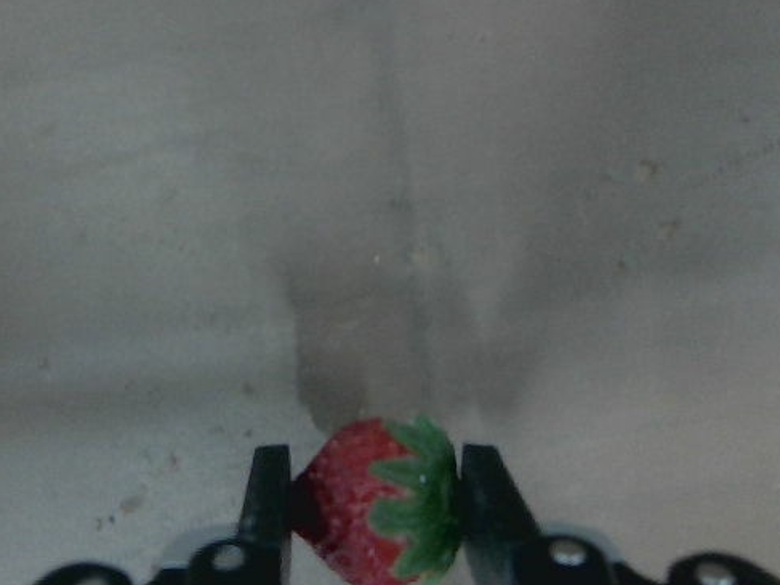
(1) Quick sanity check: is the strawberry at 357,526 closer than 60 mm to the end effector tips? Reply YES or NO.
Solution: YES.
